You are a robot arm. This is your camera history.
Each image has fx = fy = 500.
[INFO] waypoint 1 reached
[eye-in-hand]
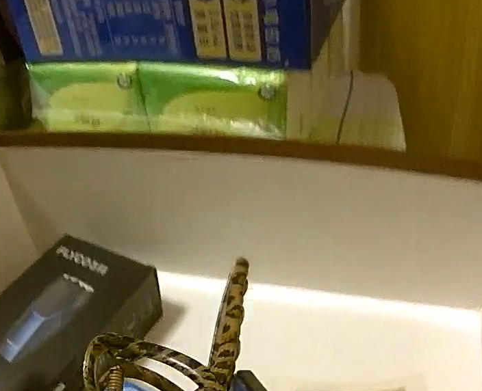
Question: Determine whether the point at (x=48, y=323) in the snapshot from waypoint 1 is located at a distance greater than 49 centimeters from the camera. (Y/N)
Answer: N.

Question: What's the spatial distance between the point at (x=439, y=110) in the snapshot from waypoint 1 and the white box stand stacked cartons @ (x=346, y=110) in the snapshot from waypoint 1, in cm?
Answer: 16.4 centimeters.

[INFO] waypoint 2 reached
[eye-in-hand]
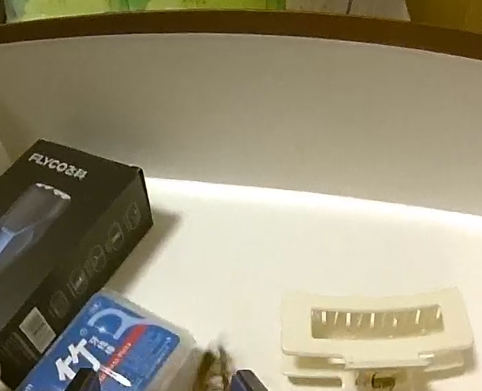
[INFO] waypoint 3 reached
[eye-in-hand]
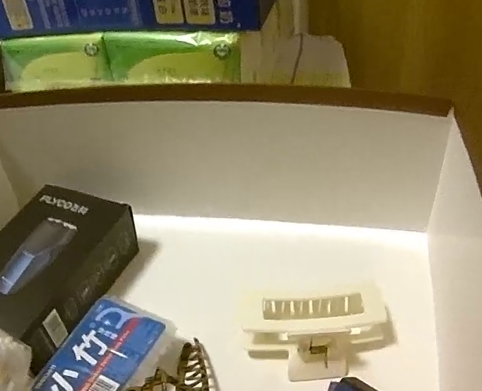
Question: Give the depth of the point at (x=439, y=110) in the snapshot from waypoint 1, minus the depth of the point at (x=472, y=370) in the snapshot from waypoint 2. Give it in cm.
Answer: 39.3 centimeters.

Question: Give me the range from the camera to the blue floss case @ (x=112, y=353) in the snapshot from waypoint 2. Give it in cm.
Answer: 20.9 centimeters.

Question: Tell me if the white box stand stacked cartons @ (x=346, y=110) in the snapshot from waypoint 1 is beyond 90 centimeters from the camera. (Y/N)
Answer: N.

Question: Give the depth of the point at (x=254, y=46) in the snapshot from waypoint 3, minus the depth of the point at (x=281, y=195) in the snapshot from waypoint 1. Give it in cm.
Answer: 15.9 centimeters.

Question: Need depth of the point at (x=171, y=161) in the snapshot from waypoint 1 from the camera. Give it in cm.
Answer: 30.1 centimeters.

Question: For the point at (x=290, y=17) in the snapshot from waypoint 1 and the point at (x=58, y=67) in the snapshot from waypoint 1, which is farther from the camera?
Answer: The point at (x=58, y=67) in the snapshot from waypoint 1.

